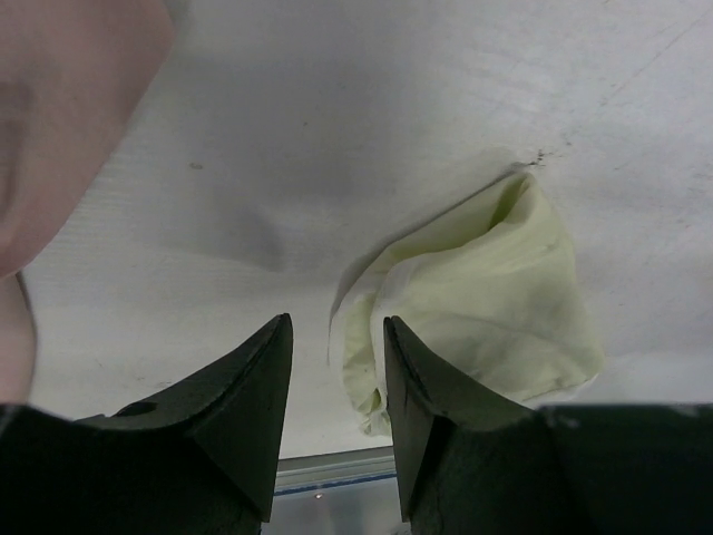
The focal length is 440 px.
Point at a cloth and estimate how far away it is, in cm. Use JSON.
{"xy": [481, 281], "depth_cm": 18.1}
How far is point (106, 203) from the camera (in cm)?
12.3
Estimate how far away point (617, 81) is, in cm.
12.8
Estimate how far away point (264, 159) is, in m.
0.123
